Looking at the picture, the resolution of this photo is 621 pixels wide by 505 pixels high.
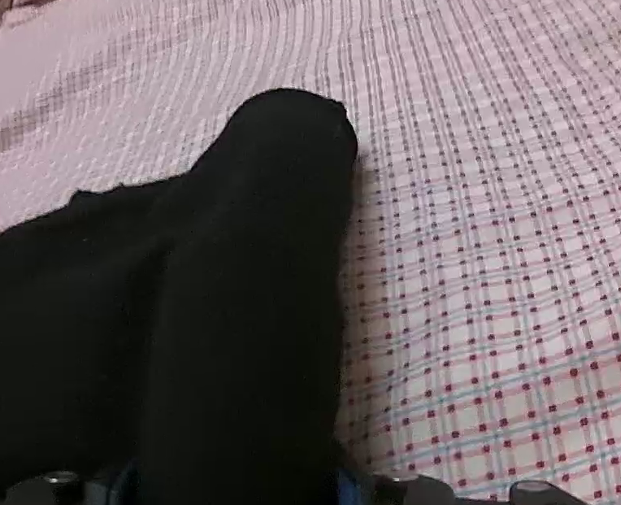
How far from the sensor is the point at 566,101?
0.210 meters

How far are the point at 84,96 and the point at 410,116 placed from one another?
321mm

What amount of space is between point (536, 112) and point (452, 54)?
6.5 cm

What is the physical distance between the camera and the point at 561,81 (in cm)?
21.9

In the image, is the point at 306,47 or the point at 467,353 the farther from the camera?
the point at 306,47

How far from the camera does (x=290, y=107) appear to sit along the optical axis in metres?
0.188

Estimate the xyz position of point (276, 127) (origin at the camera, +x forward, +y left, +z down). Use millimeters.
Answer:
(178, 10, -37)

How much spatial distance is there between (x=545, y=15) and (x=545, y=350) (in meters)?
0.183

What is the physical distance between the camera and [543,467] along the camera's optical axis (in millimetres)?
129

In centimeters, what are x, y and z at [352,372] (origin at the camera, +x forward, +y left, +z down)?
(17.0, -1.2, 3.4)

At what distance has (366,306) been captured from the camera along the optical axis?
0.605ft

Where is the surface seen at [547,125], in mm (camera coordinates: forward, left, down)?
(205, -87, -47)

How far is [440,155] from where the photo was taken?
217 mm

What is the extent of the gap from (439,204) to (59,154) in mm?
298

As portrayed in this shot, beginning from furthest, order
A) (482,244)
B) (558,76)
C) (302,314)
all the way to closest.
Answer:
(558,76), (482,244), (302,314)

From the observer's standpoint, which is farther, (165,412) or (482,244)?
(482,244)

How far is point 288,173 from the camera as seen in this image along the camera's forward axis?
161mm

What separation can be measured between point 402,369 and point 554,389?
43 millimetres

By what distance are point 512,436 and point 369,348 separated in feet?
0.168

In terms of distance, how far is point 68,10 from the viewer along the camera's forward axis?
2.638 ft

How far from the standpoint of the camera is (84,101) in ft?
1.473

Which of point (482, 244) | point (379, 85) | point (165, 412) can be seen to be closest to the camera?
point (165, 412)
